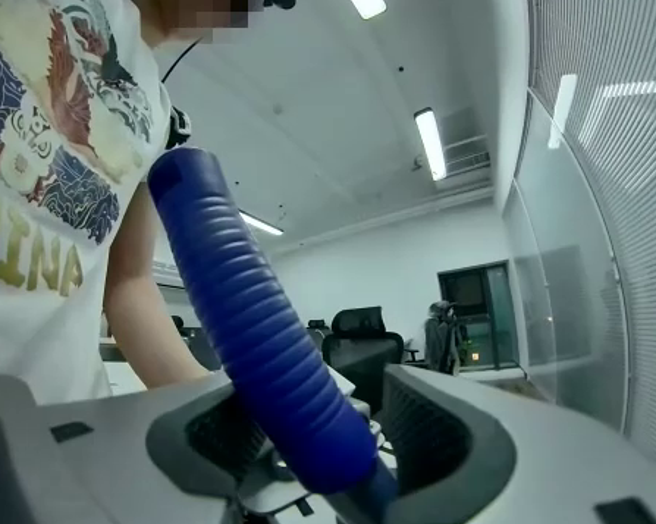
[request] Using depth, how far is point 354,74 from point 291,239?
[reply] Around 3.89 meters, point to point.
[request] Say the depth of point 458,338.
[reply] That's 3.48 meters.
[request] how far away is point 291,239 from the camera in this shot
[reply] It's 5.40 meters away.
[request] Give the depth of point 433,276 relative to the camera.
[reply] Approximately 3.66 meters.
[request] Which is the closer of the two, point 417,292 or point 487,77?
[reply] Closer: point 487,77
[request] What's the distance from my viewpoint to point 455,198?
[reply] About 3.34 meters.
